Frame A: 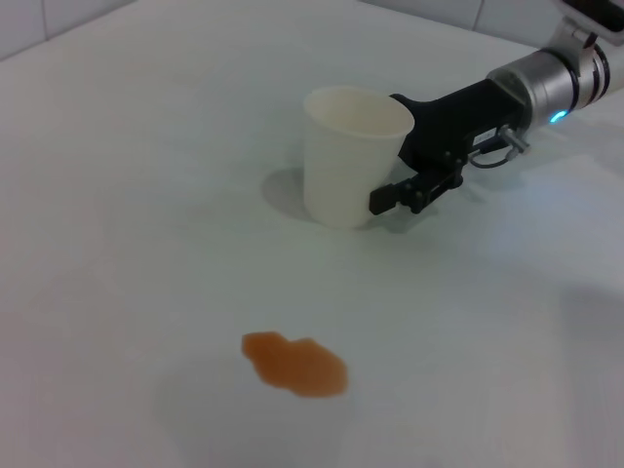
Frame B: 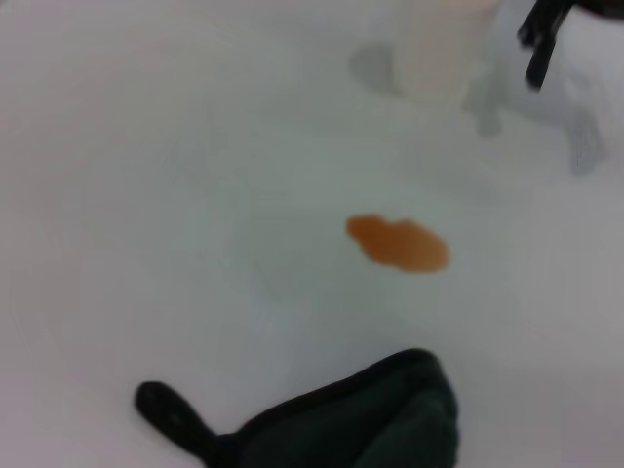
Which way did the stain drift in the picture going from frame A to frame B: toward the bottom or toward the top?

Toward the top

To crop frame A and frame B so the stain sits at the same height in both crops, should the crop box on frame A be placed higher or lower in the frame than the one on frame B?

Lower

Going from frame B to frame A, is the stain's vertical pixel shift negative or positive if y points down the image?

Positive

